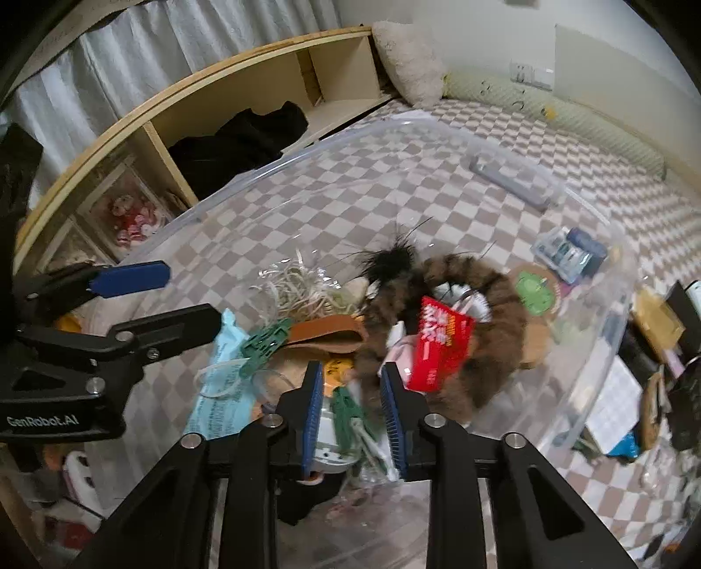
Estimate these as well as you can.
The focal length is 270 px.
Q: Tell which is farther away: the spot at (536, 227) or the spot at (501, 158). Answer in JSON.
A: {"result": "spot at (501, 158)"}
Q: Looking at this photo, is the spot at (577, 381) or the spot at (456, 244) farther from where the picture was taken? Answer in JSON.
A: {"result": "spot at (456, 244)"}
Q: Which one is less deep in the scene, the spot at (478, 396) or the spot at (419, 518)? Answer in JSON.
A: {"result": "spot at (478, 396)"}
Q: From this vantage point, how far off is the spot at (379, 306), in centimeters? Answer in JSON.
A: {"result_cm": 24.3}
